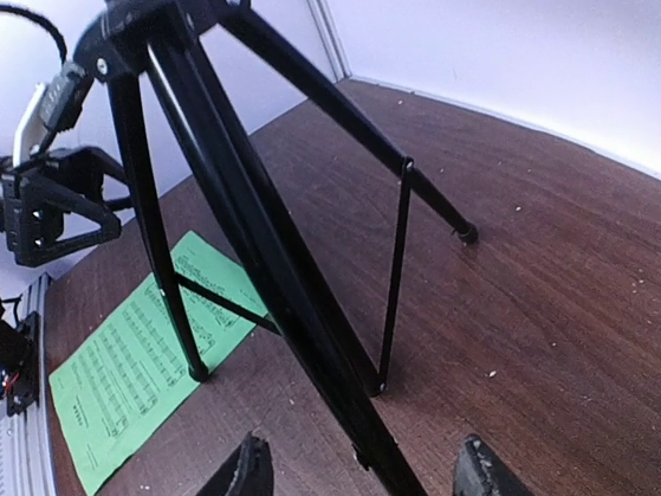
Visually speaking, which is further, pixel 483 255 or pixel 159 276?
pixel 483 255

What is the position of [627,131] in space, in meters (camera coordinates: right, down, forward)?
(0.328, -0.129, 0.347)

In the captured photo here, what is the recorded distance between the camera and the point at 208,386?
34.9 cm

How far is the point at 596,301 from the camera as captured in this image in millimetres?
271

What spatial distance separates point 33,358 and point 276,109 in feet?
2.013

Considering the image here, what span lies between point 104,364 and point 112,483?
15.5cm

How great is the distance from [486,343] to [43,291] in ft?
2.320

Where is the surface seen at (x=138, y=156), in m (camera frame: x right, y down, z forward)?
(-0.084, -0.039, 0.158)

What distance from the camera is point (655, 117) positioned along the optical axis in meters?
0.306

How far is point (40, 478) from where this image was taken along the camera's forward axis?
0.323 m

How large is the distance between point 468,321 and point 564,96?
308mm

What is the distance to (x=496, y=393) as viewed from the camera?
0.846 feet

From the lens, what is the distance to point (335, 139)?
57.9cm

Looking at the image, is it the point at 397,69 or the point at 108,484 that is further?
the point at 397,69

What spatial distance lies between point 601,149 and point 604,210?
106mm

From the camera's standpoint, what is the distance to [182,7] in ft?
0.296

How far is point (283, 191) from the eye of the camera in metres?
0.529

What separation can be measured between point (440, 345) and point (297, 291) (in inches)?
8.74

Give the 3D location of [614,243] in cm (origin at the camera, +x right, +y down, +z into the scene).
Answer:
(25.4, -0.3, 29.8)

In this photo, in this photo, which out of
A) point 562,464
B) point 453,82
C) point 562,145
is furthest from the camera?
point 453,82

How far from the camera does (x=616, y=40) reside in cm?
29.8

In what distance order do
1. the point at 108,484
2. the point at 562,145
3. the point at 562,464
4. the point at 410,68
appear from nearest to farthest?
the point at 562,464, the point at 108,484, the point at 562,145, the point at 410,68

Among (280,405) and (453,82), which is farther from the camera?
(453,82)
